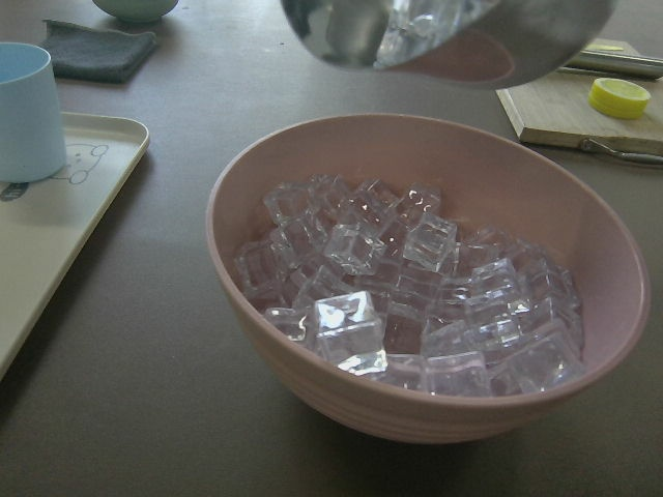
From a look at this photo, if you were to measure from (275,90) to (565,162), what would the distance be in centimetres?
31.2

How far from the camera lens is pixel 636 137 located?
487 mm

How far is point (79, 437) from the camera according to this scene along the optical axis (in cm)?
23.2

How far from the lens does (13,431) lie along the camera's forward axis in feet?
0.76

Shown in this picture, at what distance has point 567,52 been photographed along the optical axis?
0.17 m

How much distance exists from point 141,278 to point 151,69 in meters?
0.34

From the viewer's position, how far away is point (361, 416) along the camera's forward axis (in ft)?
0.58

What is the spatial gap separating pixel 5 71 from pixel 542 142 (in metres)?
0.48

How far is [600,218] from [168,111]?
1.314 ft

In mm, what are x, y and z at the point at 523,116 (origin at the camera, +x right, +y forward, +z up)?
(199, 500, 140)

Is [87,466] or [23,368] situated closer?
[87,466]

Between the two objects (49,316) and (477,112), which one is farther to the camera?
(477,112)

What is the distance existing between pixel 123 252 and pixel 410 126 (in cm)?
20.9

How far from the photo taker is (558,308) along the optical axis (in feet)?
0.79

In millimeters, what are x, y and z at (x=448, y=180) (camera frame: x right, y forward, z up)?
(74, 310, 45)

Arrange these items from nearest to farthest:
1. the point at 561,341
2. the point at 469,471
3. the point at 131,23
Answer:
the point at 561,341 → the point at 469,471 → the point at 131,23

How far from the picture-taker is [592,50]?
0.66 meters

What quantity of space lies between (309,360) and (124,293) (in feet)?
0.61

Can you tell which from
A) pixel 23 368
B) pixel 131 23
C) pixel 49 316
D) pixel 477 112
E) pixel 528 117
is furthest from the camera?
pixel 131 23

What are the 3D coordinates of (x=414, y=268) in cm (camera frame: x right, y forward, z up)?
(4.4, 25.4, -0.9)

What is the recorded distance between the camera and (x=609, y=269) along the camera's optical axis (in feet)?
0.78

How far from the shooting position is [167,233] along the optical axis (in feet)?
1.14

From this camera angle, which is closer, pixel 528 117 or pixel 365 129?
pixel 365 129
